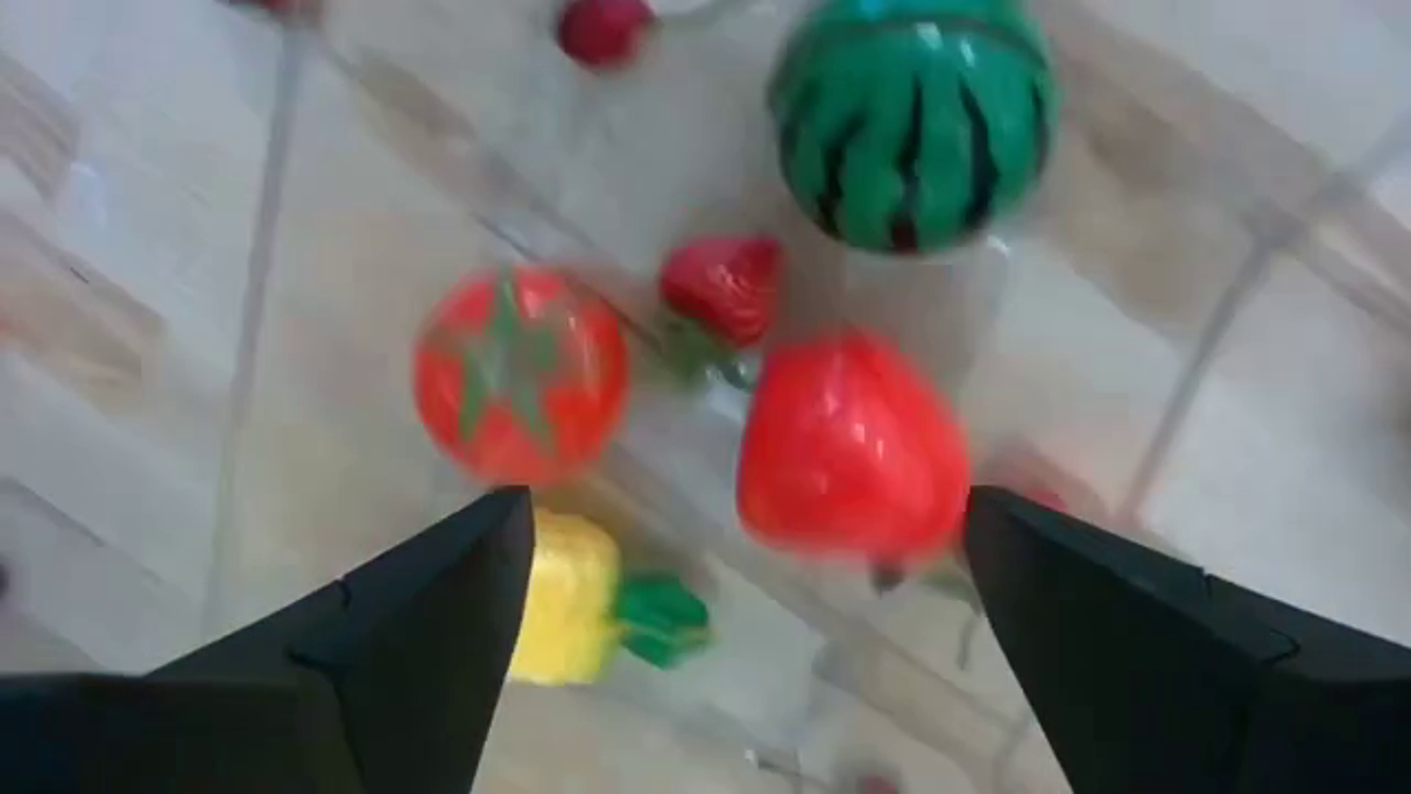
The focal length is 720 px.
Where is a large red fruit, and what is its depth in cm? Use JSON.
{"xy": [849, 451], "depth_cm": 15.7}
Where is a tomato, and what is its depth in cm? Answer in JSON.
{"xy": [523, 373], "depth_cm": 17.1}
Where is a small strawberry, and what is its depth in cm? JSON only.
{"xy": [722, 283], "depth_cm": 18.9}
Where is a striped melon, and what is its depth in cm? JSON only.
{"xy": [909, 120], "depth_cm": 13.9}
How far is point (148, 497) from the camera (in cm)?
24.9
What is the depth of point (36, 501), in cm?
25.5
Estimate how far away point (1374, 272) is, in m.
0.191
